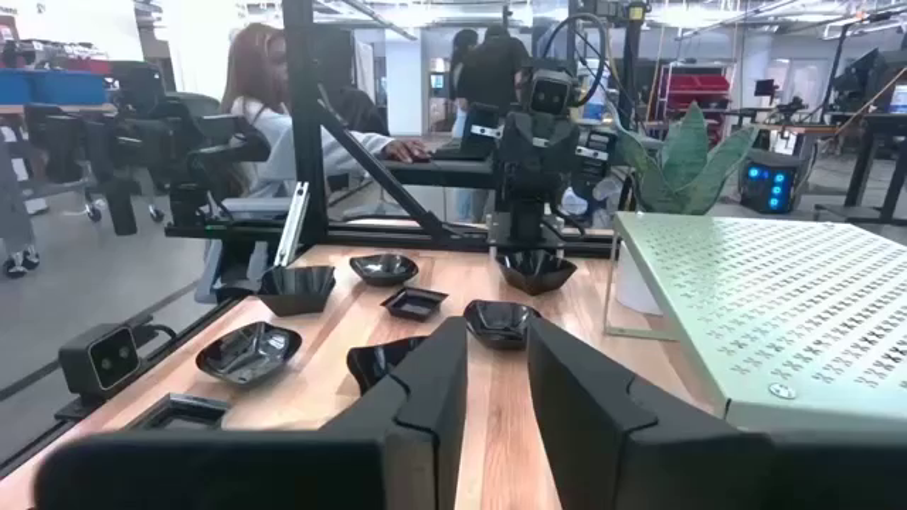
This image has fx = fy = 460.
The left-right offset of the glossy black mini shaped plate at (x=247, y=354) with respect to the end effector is 202 mm to the left.
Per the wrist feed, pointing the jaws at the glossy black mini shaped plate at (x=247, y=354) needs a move down.
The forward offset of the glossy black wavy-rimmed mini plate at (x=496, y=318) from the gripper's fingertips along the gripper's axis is 343 mm.
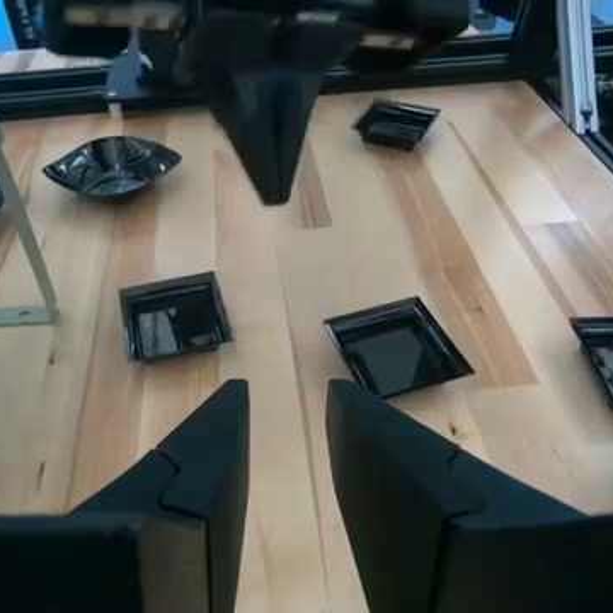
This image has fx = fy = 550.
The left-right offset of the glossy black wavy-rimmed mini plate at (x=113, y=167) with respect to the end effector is 116 mm to the left.
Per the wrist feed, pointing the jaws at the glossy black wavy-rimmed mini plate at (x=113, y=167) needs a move up.
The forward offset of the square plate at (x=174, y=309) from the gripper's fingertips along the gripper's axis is 233 mm.
